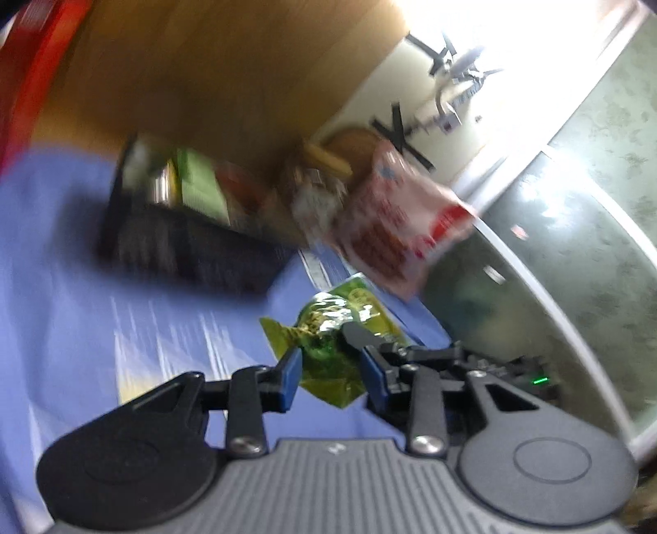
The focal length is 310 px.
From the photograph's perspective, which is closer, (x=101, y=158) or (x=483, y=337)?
(x=101, y=158)

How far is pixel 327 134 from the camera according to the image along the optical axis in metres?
0.46

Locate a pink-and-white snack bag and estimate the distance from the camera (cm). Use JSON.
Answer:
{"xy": [402, 230], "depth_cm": 52.6}

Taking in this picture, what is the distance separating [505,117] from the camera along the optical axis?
605 millimetres

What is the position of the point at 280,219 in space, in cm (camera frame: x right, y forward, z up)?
(-6.7, 35.5, 7.3)

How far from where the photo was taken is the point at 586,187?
0.49m

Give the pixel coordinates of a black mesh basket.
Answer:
(184,246)

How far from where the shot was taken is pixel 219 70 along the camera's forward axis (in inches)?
11.97

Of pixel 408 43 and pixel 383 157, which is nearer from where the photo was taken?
pixel 408 43

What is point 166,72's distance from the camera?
270mm

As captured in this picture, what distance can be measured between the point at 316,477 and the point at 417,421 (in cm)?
2.9

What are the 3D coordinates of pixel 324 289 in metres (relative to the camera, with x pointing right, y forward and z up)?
(-0.018, 0.436, -0.012)

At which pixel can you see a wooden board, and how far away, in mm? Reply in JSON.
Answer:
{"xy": [226, 69], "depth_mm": 307}

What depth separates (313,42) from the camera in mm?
322

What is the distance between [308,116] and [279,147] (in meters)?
0.07

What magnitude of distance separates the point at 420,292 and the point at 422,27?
603mm

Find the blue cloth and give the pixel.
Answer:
[61, 288]

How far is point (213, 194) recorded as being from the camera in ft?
0.95

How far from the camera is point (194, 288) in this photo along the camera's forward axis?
0.27 m

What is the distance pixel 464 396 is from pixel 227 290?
25.7 centimetres

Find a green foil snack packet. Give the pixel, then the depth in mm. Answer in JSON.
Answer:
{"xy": [335, 348], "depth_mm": 148}

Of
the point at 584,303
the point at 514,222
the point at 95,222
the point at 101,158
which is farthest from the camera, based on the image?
the point at 514,222
